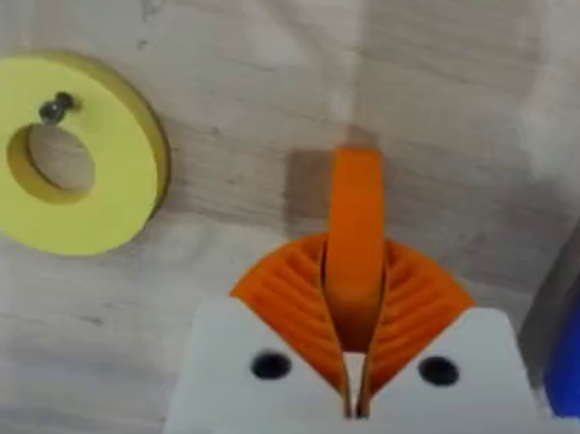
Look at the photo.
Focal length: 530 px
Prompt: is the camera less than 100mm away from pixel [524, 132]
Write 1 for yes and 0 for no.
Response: 0

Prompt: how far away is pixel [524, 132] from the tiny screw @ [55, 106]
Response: roughly 191mm

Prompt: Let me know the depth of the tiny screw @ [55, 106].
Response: roughly 210mm

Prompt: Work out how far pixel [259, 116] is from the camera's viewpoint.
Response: roughly 233mm

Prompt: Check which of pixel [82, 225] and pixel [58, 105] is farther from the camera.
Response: pixel [82, 225]

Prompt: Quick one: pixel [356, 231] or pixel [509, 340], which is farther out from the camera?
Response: pixel [356, 231]

